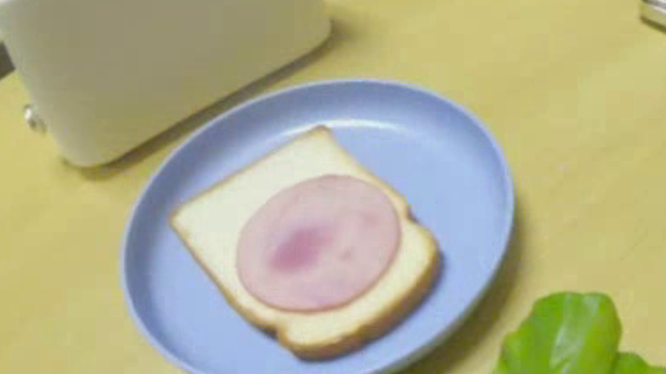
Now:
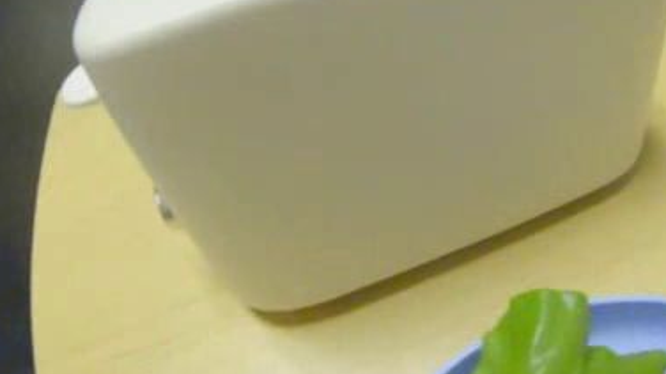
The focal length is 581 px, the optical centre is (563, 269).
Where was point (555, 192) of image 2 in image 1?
[266, 62]
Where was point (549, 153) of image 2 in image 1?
[250, 32]
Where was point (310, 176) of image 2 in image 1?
[112, 56]
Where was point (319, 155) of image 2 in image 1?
[115, 42]
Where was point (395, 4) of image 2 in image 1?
out of view
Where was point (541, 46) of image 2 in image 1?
out of view
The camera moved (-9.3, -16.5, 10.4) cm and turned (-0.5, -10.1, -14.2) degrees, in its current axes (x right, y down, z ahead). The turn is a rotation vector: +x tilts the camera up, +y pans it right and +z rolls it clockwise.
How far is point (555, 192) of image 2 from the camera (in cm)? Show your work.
Match in image 1: (266, 62)
Lens distortion: too large to triangulate
Estimated depth ≈ 26.4 cm
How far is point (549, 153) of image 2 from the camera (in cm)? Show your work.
Match in image 1: (250, 32)
Lens distortion: too large to triangulate
Estimated depth ≈ 23.6 cm
